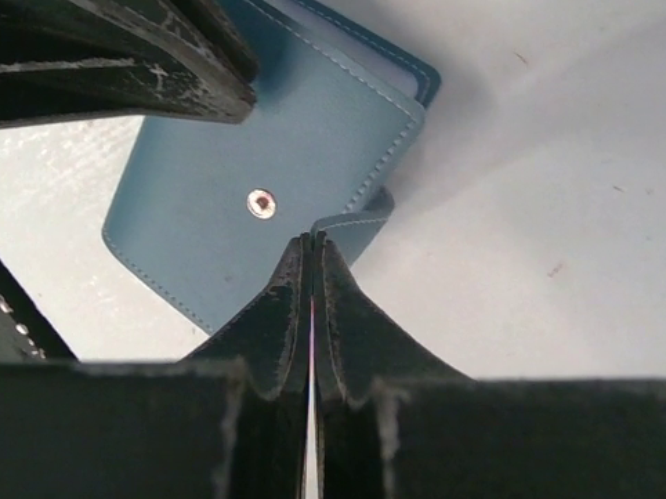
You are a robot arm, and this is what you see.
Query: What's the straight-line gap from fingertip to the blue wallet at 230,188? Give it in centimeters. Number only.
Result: 4.5
